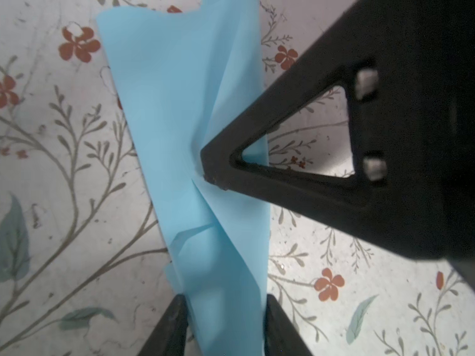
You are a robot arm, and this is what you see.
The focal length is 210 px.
If you want to line up with the paper plane seen at (175, 97), is it a left or a right move?
=> left
up or down in the cam view to aim at the paper plane seen at (175, 97)
=> up
In gripper-forward terms, how far away is the paper plane seen at (175, 97) from the tips in inches?
=> about 1.9 inches
